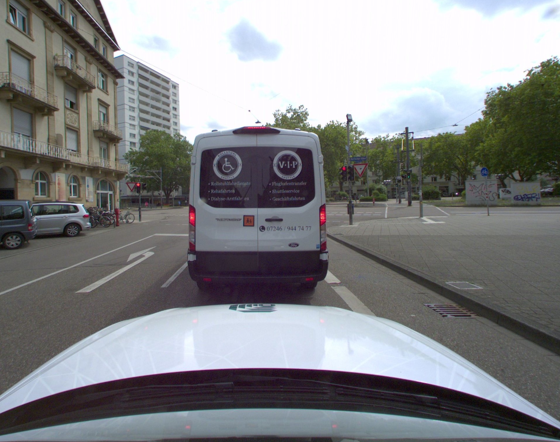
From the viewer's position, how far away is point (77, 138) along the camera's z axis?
21808 millimetres

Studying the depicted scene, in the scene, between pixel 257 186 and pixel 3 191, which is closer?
pixel 257 186

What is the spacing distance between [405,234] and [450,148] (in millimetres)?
75089

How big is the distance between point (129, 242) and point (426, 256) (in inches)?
396

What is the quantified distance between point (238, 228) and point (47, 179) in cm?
2199

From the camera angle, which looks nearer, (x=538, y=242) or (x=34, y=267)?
(x=34, y=267)

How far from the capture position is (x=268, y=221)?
3.91 metres

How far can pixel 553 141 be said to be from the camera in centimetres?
4439

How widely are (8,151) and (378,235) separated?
64.4 ft

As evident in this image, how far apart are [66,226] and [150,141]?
70157 millimetres

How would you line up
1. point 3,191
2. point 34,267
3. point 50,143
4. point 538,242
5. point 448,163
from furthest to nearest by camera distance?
1. point 448,163
2. point 50,143
3. point 3,191
4. point 538,242
5. point 34,267

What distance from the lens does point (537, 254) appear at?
6.61m

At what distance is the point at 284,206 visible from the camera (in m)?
3.88

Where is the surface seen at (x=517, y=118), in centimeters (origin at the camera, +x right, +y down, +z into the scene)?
(3447, -1508, 4487)

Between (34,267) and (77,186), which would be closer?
(34,267)

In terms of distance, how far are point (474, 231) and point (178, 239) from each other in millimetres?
10503

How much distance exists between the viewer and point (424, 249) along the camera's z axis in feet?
24.9

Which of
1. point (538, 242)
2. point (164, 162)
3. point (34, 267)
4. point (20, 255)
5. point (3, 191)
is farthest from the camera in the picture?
point (164, 162)

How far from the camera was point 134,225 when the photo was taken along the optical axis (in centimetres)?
1797

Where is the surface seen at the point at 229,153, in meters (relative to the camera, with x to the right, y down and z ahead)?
(-0.72, -0.93, 3.83)

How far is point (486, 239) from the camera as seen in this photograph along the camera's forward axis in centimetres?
859

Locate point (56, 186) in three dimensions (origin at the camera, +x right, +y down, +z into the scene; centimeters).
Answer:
(-1675, -253, 1915)

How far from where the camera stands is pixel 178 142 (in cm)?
7342
